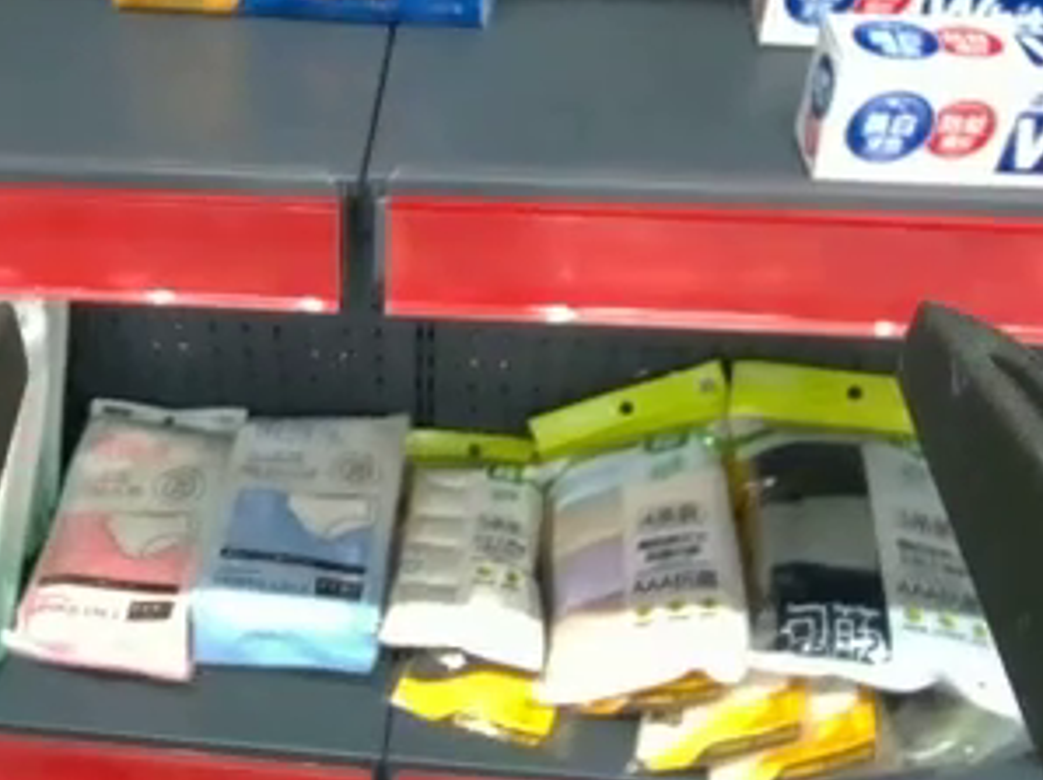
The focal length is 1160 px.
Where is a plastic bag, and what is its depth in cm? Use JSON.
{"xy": [288, 589], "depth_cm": 70.7}
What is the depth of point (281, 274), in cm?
39.5
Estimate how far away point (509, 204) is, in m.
0.379
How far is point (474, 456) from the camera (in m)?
0.805
